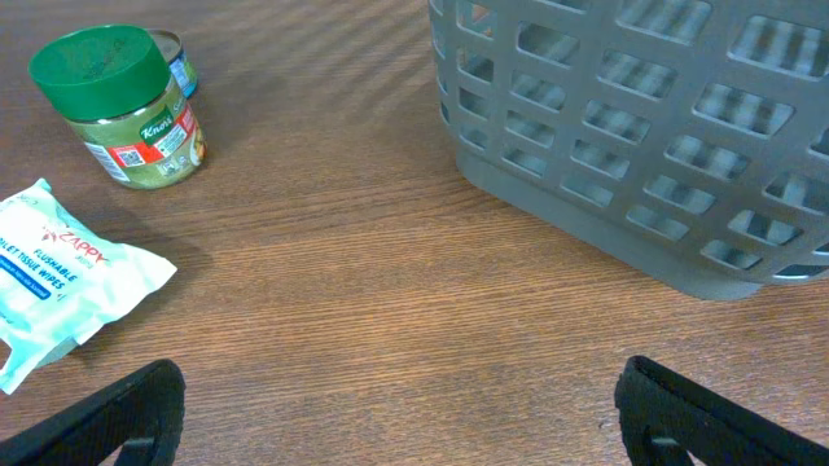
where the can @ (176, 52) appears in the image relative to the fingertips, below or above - Above
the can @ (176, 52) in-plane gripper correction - Left by 0.191m, up by 0.056m
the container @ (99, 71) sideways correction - Left by 0.175m
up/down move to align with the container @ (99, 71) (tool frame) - Up by 0.051m
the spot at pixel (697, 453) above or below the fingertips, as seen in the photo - Below
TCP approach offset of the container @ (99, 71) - 0.175m
